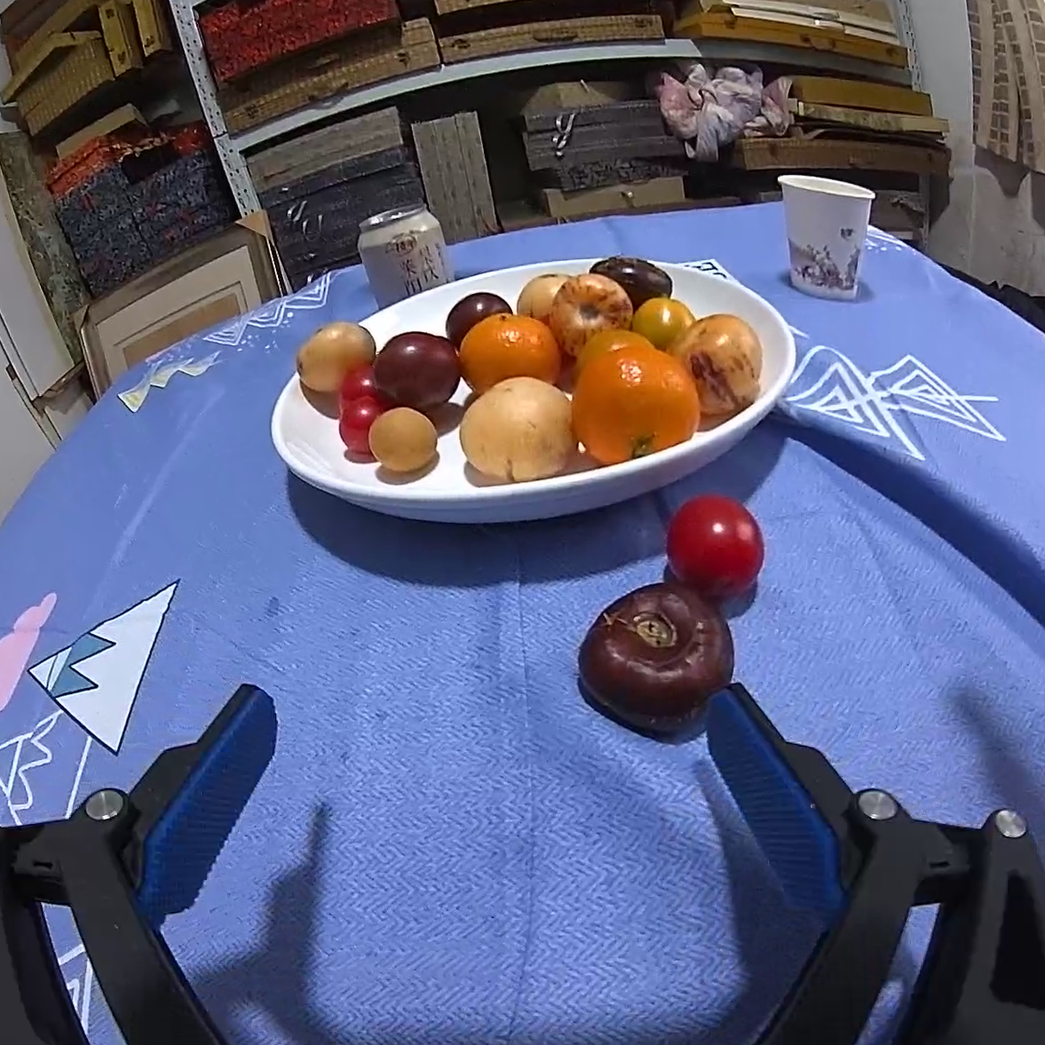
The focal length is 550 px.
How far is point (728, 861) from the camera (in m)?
0.104
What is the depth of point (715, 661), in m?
0.128
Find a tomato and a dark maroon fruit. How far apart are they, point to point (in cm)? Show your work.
Tomato: pixel (712, 535), depth ≈ 14.9 cm
Dark maroon fruit: pixel (416, 371), depth ≈ 23.0 cm
Gap in the image plane ≈ 12.1 cm
Depth gap = 23.0 − 14.9 = 8.1 cm
Straight-line distance = √(gap in the image plane² + depth gap²) = √(12.1² + 8.1²) = 14.6 cm
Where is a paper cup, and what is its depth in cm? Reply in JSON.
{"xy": [826, 215], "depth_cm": 26.1}
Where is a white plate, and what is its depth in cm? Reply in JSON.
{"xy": [303, 435], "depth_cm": 24.6}
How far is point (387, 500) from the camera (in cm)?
17.4
